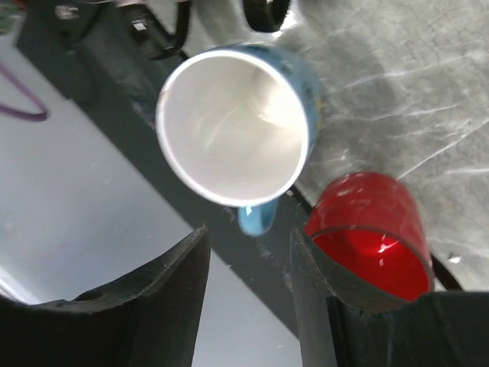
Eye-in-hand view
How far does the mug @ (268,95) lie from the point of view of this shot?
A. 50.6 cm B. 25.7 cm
B. 25.7 cm
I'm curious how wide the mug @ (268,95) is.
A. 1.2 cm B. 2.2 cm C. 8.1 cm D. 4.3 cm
C. 8.1 cm
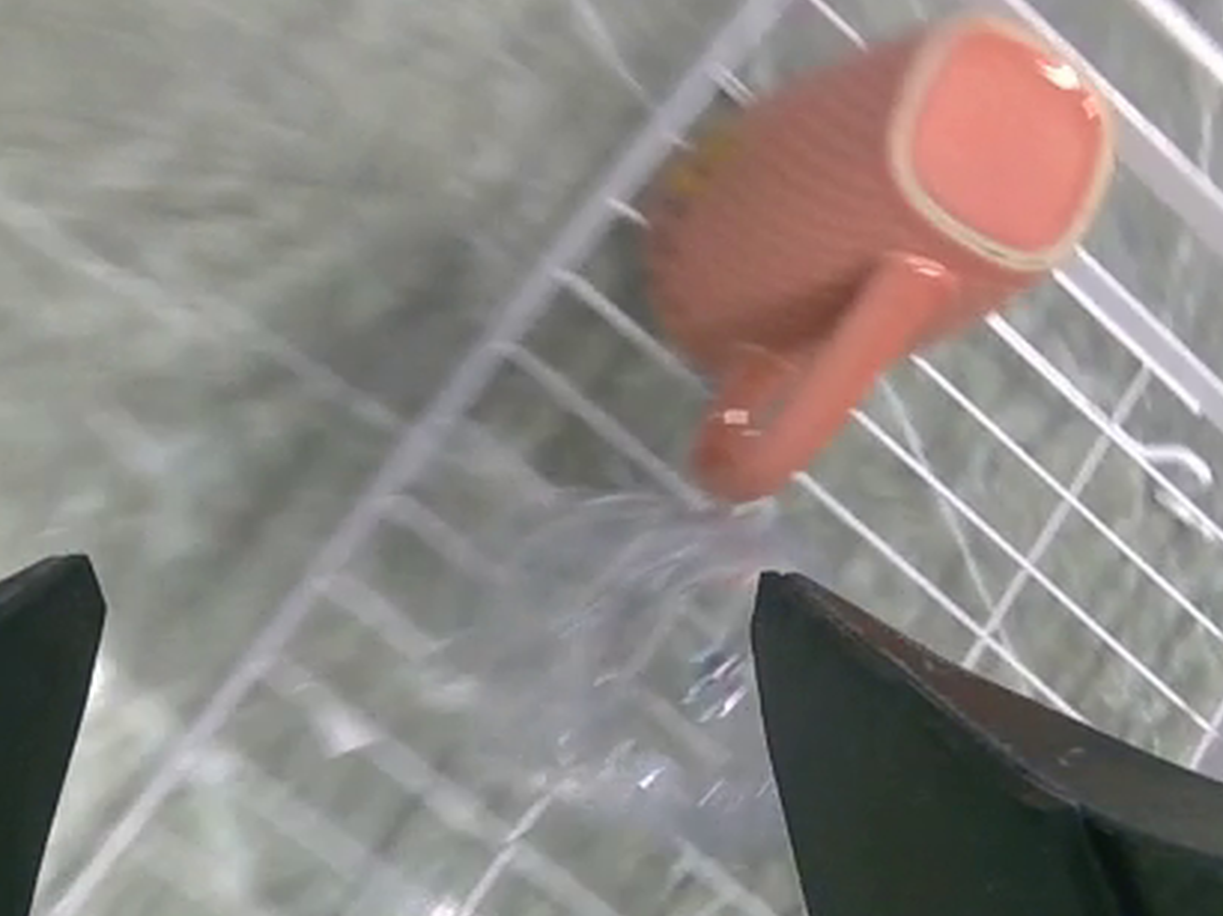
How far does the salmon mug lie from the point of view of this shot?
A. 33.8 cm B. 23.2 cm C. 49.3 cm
B. 23.2 cm
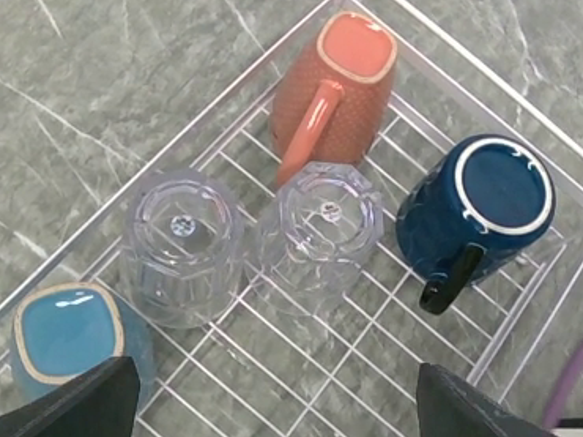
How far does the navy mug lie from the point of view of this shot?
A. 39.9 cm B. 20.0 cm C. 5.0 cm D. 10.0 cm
A. 39.9 cm
